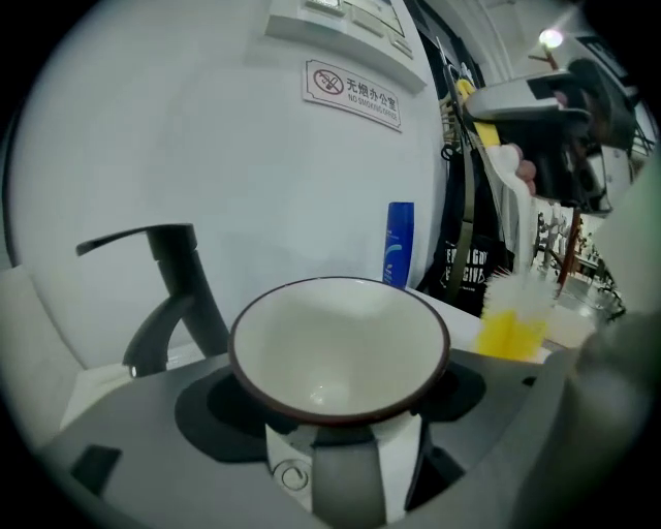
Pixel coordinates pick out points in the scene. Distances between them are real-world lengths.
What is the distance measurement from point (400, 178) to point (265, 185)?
31.0cm

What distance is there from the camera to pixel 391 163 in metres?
0.313

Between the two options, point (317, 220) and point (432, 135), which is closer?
point (317, 220)

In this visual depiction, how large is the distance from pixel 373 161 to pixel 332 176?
111 millimetres

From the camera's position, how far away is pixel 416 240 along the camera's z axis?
0.422m

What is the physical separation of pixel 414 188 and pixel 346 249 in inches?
10.53

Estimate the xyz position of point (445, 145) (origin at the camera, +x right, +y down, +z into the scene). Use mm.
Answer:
(315, -340, 314)

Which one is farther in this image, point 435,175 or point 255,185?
point 435,175

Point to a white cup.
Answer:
(338,351)

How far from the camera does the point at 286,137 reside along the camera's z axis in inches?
7.82

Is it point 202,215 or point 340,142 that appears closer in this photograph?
point 202,215

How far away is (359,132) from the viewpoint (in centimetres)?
25.4

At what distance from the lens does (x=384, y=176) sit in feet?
1.023

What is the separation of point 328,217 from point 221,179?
0.182m

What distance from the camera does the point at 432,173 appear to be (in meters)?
0.354

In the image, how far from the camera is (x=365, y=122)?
0.826 feet

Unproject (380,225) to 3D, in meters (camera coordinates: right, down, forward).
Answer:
(0.109, -0.093, 0.343)

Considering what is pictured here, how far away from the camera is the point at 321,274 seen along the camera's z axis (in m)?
0.298
